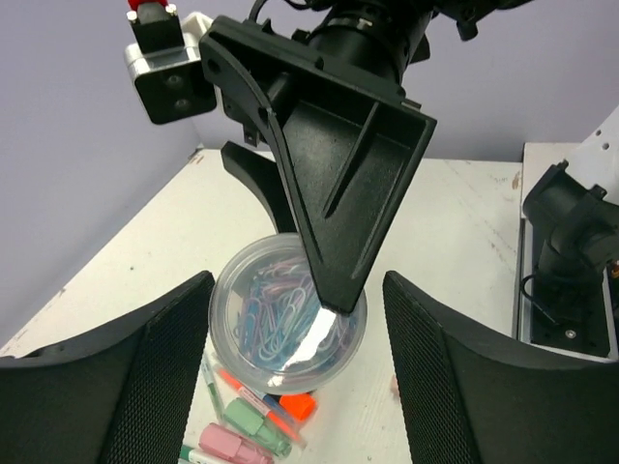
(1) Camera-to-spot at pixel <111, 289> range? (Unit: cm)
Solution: 62.2 centimetres.
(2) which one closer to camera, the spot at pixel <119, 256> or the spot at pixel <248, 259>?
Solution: The spot at pixel <248, 259>.
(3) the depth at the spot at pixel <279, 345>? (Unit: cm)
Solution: 13.2 centimetres.
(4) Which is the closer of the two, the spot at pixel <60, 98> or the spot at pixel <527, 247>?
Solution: The spot at pixel <527, 247>.
